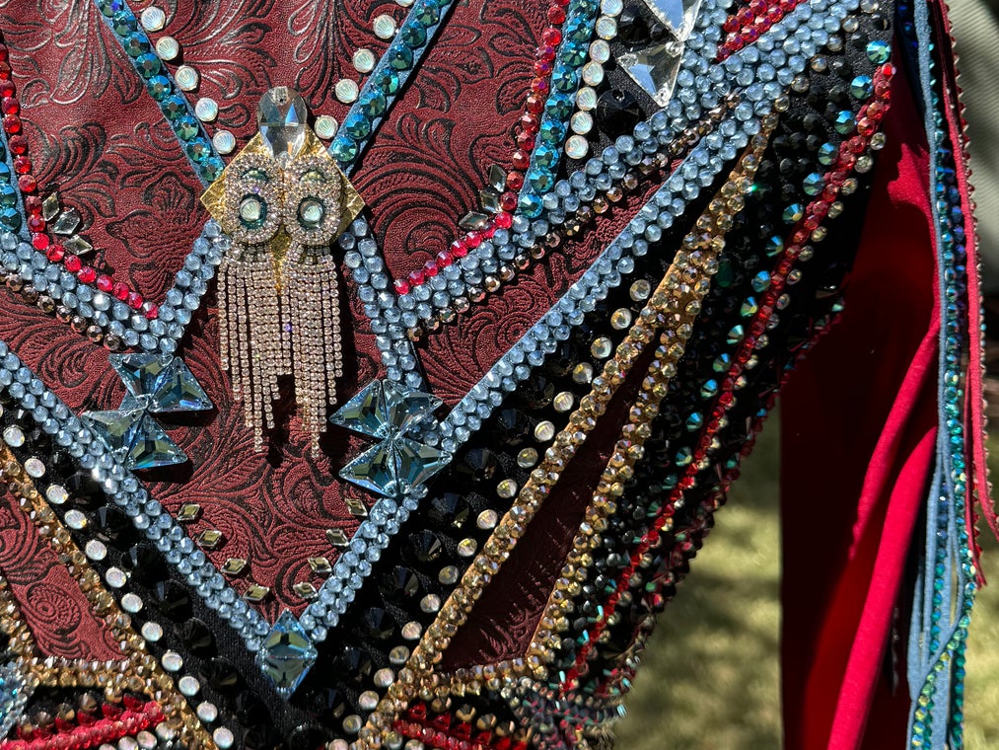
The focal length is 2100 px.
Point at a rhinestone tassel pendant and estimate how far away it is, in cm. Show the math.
Position in the image: (283, 266)
Edge pixels: (264, 445), (279, 88)
Span in the image = sqrt((279 - 264)**2 + (445 - 88)**2) = 357 px
Physical span ~ 11.7 cm
Distance from the camera = focal length * physical span / span in the image = 2100 * 11.7 / 357 = 68.8 cm
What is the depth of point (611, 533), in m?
0.72
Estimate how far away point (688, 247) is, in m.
0.70
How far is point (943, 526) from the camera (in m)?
0.72
